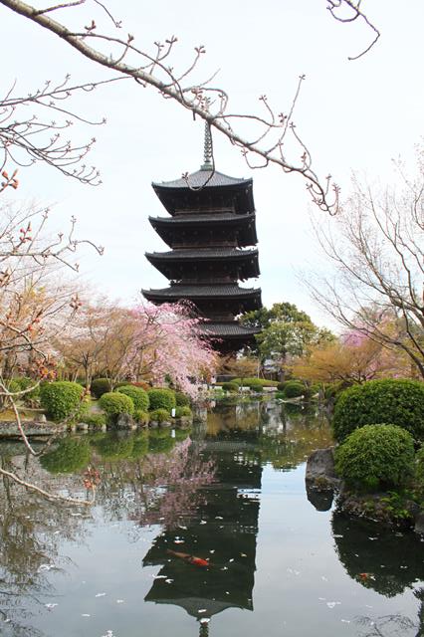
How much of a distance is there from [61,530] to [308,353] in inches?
1384

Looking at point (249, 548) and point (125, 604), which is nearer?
point (125, 604)

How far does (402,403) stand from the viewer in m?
7.38

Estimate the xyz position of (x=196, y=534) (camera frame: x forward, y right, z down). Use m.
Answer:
(5.70, -0.17, 2.44)

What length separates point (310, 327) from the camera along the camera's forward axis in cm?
4581

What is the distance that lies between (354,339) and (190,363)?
7.51 meters

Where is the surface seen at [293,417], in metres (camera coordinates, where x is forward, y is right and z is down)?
(22.73, 3.65, 4.46)

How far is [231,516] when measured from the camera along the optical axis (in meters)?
6.54

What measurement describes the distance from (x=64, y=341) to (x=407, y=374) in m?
12.1

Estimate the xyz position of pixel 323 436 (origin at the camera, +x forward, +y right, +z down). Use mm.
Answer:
(15312, 3395, 3576)

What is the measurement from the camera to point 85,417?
16.0 meters

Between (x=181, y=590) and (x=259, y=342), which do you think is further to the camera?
(x=259, y=342)

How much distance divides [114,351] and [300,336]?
27369 millimetres

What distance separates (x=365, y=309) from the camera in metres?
8.97

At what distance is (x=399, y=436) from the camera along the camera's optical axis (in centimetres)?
671

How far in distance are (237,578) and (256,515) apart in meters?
2.14

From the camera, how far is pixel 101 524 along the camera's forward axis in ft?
19.8

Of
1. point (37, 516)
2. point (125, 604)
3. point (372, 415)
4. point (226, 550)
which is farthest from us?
point (372, 415)

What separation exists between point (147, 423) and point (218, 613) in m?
14.1

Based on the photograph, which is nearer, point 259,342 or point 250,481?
point 250,481

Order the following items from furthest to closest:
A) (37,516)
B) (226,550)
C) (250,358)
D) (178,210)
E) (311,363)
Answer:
(250,358), (178,210), (311,363), (37,516), (226,550)

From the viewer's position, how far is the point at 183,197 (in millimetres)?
28625

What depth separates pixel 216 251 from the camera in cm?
2798
